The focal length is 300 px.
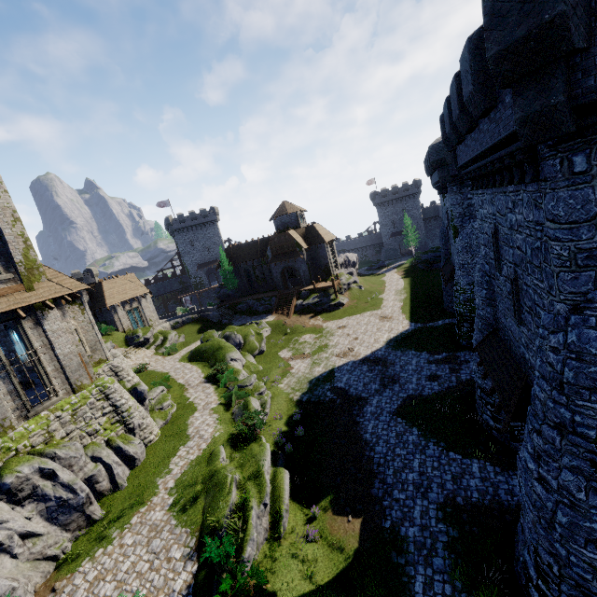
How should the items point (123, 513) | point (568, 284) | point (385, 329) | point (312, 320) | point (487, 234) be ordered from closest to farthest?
point (568, 284), point (487, 234), point (123, 513), point (385, 329), point (312, 320)

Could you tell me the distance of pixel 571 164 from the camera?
6.42 m

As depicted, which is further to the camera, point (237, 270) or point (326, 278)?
point (237, 270)

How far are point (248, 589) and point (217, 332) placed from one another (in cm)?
2986

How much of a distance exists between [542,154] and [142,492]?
2108 centimetres

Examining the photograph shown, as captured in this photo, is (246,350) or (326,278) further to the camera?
(326,278)

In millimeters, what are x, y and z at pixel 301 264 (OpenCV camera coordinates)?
(517, -5397, 47312)

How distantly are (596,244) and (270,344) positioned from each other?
109 feet

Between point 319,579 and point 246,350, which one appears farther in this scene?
point 246,350

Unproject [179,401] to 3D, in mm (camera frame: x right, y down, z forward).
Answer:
(-9581, 8304, 24047)

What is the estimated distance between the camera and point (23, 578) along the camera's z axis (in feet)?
39.5

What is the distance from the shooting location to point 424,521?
513 inches

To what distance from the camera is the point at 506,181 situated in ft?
30.2

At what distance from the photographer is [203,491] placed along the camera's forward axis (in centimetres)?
1473

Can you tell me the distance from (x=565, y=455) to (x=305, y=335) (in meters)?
30.7

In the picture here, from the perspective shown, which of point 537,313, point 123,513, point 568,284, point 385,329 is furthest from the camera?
point 385,329

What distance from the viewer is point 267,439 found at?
19.6 meters

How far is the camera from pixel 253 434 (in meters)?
18.3

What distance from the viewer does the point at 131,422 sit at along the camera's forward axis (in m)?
19.0

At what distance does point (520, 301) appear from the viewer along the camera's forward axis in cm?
1053

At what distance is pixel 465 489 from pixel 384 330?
20.0 meters

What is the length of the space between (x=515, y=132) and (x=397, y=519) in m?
15.3

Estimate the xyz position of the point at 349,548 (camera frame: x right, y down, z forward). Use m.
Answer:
(2.18, 10.74, 12.80)
